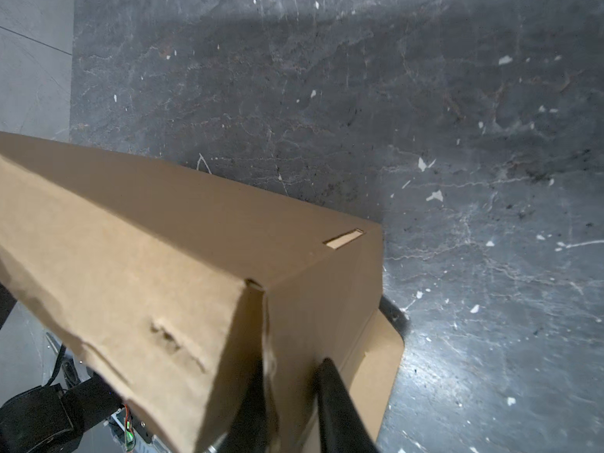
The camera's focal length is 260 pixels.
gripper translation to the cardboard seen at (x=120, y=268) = Left: 49 millimeters / up: 43 millimeters / back: 0 millimeters
